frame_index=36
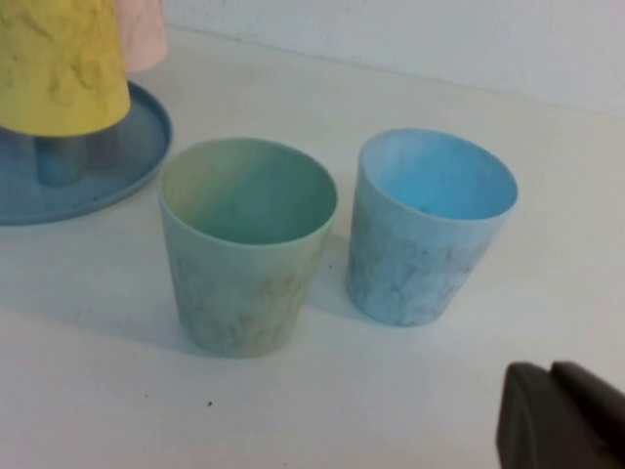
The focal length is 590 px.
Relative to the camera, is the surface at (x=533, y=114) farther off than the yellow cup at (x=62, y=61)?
yep
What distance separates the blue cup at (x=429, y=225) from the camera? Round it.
~10 inches
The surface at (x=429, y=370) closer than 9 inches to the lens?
nope
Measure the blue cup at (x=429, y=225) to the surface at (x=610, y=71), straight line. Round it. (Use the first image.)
~16 inches
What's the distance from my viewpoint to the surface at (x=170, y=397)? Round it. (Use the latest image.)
~11 inches
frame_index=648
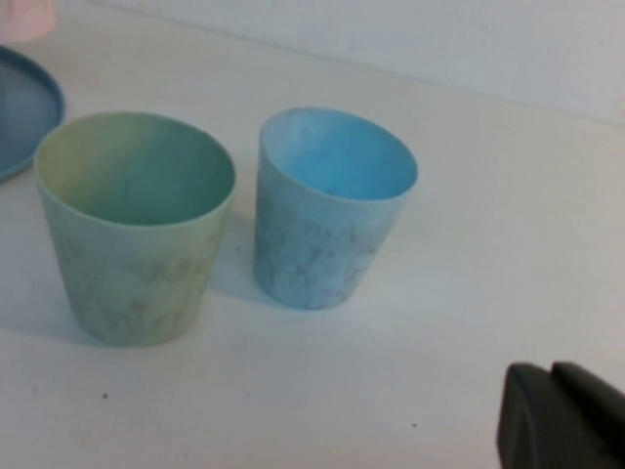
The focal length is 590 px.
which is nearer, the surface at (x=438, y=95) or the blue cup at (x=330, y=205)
the blue cup at (x=330, y=205)
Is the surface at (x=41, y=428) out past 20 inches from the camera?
nope
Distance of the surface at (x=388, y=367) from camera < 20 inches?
yep
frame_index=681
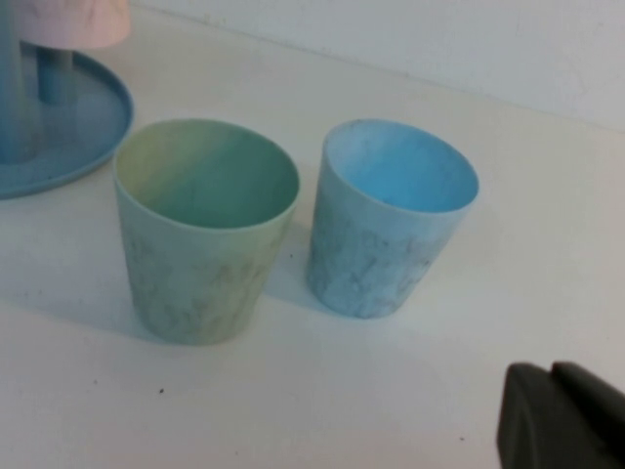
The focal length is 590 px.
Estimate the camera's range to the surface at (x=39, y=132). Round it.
~15 inches
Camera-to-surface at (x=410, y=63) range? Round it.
~22 inches
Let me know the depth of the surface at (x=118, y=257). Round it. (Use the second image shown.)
~9 inches
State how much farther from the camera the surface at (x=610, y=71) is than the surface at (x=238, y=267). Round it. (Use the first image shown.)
~12 inches
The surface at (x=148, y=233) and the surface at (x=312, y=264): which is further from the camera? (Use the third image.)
the surface at (x=312, y=264)
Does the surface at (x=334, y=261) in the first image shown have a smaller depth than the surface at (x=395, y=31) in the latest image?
yep
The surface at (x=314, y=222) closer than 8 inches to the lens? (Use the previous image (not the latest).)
nope
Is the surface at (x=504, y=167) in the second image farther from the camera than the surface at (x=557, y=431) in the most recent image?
yep
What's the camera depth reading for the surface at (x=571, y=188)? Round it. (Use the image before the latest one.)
~19 inches
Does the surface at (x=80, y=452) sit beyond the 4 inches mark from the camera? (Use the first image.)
yep
